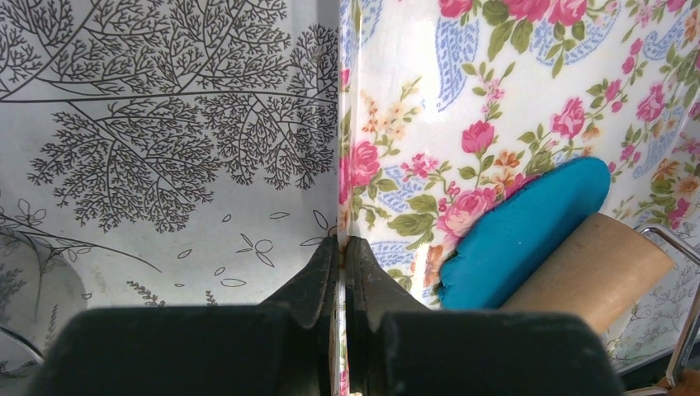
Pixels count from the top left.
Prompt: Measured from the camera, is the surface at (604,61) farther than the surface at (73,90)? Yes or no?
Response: yes

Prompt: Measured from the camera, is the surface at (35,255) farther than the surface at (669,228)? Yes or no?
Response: no

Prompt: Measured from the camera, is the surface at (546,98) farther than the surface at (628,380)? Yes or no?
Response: no

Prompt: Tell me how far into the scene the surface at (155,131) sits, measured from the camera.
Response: I'd say 11.2 cm.

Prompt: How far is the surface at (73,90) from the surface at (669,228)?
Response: It comes to 31.4 cm.

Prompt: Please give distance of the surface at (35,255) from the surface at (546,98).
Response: Roughly 20.0 cm.

